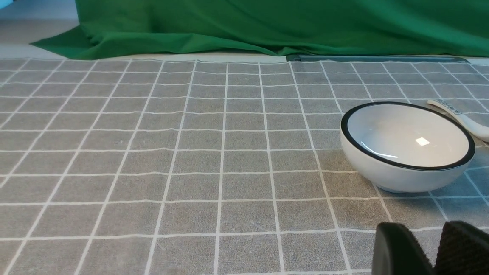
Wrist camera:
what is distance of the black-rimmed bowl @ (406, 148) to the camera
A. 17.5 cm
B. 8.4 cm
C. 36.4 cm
C.
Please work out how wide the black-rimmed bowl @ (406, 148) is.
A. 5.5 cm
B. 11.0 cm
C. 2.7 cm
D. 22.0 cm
B.
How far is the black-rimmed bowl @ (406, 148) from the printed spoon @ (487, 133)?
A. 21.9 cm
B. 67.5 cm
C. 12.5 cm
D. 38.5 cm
C.
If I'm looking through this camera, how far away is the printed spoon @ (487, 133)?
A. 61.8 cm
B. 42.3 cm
B.
